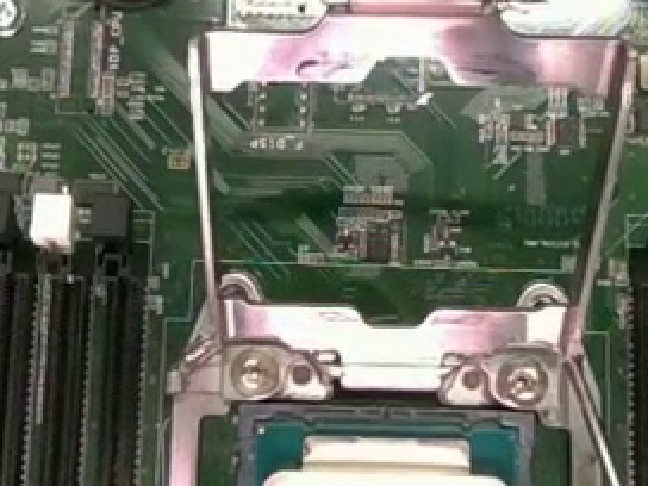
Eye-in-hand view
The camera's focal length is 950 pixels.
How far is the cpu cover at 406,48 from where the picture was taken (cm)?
17.4

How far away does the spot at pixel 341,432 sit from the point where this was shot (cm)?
16.5

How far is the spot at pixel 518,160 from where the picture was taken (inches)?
6.9

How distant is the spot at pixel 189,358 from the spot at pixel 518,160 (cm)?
7.0

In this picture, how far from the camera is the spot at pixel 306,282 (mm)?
173

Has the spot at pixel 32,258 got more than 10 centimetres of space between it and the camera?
Yes.

